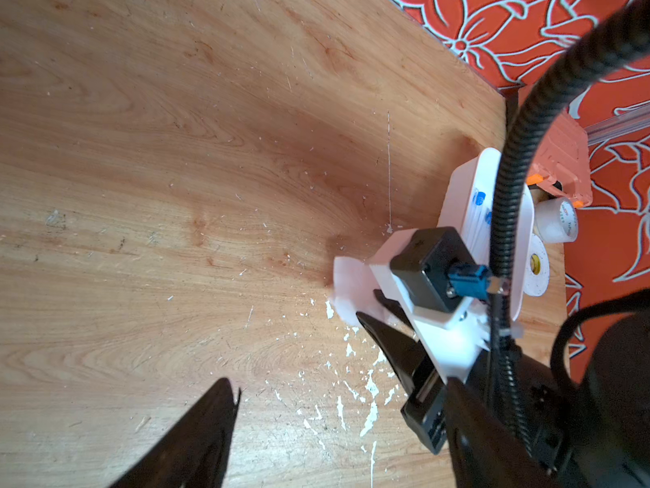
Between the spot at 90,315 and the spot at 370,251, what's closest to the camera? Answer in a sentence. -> The spot at 90,315 is nearer.
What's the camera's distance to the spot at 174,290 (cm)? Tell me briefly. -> Maybe 26.4 centimeters.
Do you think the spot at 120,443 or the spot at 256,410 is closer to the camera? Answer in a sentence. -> The spot at 120,443 is nearer.
